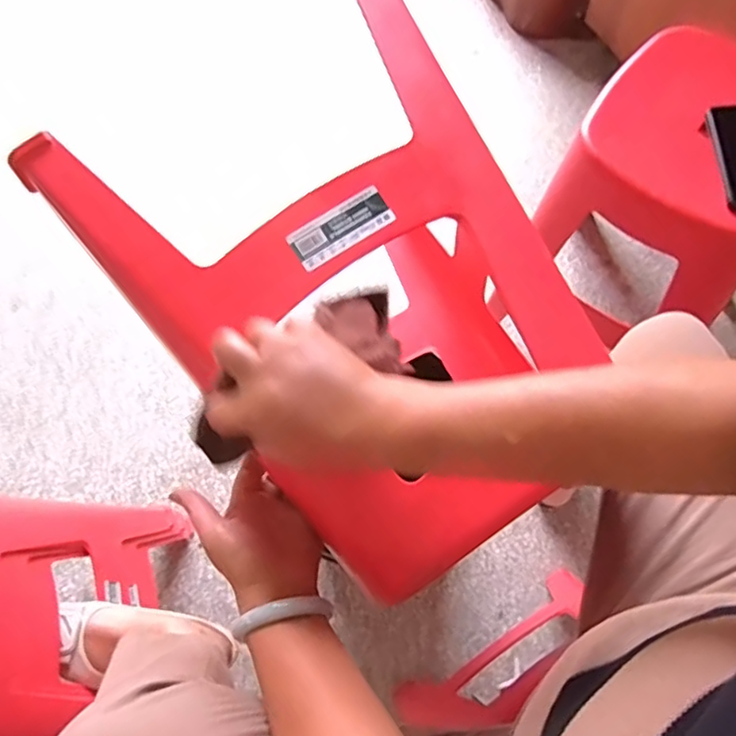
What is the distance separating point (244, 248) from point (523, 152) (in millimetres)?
1103

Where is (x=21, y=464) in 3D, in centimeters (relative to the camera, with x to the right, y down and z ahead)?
(-66.4, 18.9, 115.7)

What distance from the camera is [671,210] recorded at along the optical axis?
751mm

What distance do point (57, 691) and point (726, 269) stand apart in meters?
0.923

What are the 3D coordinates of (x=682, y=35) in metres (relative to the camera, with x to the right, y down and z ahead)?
(0.430, -0.449, 0.857)

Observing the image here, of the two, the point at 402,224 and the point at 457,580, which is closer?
the point at 402,224

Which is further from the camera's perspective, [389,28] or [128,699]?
[389,28]

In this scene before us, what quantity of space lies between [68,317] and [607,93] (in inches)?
42.09

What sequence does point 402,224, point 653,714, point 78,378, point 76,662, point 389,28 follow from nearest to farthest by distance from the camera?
point 653,714
point 402,224
point 389,28
point 76,662
point 78,378

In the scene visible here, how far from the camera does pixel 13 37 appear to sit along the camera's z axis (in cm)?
158.8

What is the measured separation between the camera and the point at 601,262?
1271 millimetres

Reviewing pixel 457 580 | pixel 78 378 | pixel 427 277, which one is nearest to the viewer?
pixel 427 277

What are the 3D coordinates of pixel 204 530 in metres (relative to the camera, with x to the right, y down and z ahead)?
(-0.125, 0.126, 0.451)

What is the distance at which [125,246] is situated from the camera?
495mm

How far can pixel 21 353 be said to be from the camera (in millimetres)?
1262

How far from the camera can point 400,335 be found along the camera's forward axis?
2.762 feet

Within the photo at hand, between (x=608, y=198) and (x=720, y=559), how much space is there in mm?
495

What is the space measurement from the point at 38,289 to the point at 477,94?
42.95 inches

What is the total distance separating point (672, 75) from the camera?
84.6cm

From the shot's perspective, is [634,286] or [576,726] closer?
[576,726]

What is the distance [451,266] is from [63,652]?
26.56 inches

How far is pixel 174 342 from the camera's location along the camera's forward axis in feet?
1.616

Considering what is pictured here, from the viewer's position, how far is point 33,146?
1.687 ft
